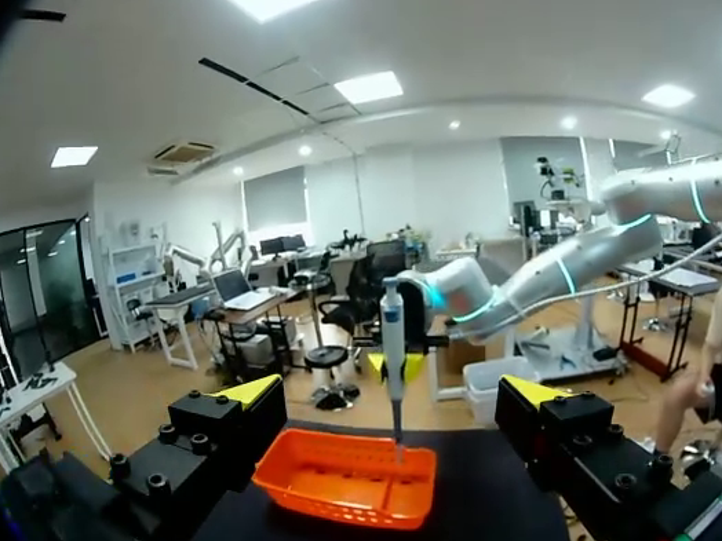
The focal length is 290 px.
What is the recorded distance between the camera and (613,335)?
6.390 ft

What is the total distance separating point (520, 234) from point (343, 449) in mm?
4892

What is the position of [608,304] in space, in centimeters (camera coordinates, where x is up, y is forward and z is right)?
(-42.3, 260.7, 299.1)

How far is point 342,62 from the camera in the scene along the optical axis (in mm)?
2030

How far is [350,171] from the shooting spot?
5.10 metres

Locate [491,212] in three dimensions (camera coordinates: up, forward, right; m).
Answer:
(1.006, 4.610, 2.221)

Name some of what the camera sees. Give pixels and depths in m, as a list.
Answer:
- tray (349, 481): 0.448 m
- pipette (392, 328): 0.306 m

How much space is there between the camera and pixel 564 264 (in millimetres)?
438

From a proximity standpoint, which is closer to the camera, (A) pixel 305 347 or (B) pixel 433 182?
(A) pixel 305 347

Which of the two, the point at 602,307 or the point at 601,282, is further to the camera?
the point at 601,282

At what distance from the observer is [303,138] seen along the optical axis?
3738mm

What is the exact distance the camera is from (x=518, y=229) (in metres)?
4.47

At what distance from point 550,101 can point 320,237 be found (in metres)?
4.46

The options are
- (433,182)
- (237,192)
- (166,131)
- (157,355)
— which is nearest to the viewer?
(166,131)

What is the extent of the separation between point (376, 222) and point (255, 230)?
102.66 inches

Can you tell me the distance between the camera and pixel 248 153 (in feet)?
12.72

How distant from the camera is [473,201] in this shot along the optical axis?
4.65 metres

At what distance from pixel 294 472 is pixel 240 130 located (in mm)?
3745
